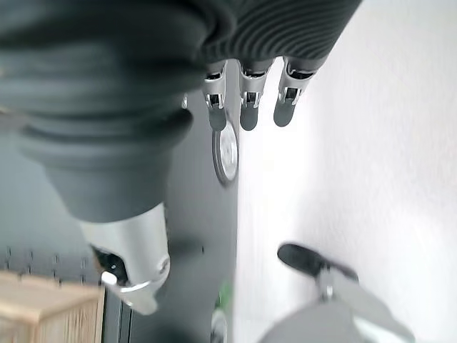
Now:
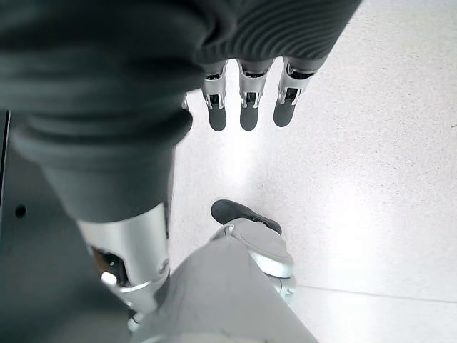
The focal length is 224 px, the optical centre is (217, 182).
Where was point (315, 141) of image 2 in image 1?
[384, 179]
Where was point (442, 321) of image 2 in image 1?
out of view
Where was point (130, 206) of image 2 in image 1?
on the gripper
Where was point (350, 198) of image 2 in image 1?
[434, 238]
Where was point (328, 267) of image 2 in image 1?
[417, 318]
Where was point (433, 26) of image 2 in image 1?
out of view
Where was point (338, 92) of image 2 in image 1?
[401, 127]
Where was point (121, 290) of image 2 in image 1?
on the gripper
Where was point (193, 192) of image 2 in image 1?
[257, 236]
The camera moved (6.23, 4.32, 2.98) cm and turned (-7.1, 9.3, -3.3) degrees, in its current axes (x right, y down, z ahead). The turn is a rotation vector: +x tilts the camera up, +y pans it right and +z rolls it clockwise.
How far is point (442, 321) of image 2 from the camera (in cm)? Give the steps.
Match in image 1: out of view, so can't triangulate
Depth ~ 49.0 cm
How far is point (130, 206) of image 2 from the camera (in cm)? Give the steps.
Match in image 1: it moves with the camera, so can't triangulate
Depth ~ 6.6 cm
